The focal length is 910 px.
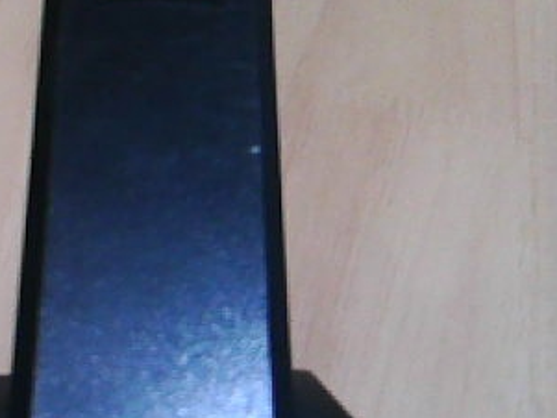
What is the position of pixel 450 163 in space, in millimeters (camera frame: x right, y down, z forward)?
(40, -10, 222)

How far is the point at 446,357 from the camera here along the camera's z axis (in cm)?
19.0

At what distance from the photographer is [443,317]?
196mm

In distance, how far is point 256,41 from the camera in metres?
0.114

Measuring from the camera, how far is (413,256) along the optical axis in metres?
0.205

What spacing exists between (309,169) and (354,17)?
56mm

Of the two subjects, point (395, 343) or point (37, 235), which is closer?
point (37, 235)

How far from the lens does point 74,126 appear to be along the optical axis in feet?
0.343

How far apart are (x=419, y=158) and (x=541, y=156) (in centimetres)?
2.8

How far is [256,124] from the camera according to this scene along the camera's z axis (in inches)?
4.24

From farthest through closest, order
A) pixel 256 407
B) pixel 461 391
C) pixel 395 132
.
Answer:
pixel 395 132 > pixel 461 391 > pixel 256 407

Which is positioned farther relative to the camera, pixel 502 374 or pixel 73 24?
pixel 502 374

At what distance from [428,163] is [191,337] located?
13.6 centimetres

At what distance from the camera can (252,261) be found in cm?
9.9

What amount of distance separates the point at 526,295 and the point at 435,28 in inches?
3.31

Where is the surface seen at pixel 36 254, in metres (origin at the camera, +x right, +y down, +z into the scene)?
(-0.027, 0.005, 0.099)

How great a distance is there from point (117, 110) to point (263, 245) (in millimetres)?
24

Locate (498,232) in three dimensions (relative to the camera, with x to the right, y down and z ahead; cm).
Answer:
(4.8, 0.5, 21.0)

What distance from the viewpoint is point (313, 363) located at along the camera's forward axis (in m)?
0.186

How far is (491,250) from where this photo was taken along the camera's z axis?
20.7 cm

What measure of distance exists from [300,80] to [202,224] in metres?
0.141

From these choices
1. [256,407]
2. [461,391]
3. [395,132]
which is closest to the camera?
[256,407]
